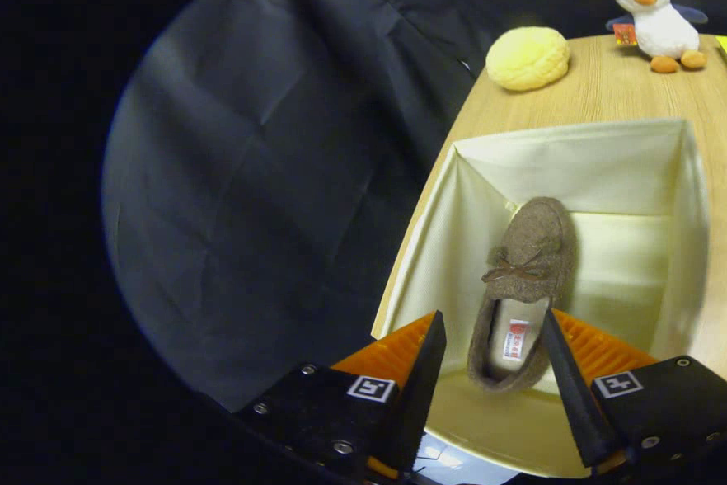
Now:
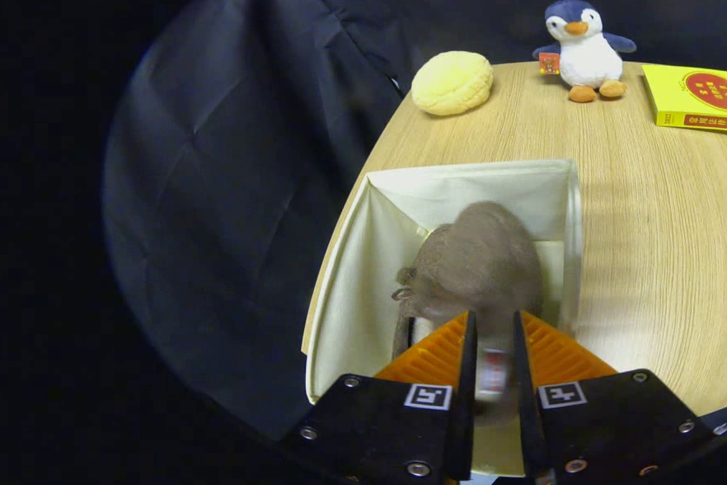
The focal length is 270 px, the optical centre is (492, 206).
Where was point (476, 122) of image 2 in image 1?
[558, 95]
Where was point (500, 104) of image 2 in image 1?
[581, 77]
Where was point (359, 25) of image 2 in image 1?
[418, 12]
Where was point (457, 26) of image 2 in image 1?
[517, 8]
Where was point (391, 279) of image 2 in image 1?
[479, 258]
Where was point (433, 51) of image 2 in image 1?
[501, 30]
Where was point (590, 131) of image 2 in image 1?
[679, 102]
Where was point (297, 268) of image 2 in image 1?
[375, 252]
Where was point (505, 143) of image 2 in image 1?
[594, 116]
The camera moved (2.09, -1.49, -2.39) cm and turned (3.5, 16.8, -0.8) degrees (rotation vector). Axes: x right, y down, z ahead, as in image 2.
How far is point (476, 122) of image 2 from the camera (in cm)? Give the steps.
In image 1: (558, 95)
Lens distortion: too large to triangulate
Depth ~ 48.9 cm
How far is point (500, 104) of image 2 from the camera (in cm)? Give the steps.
In image 1: (581, 77)
Lens distortion: too large to triangulate
Depth ~ 50.0 cm
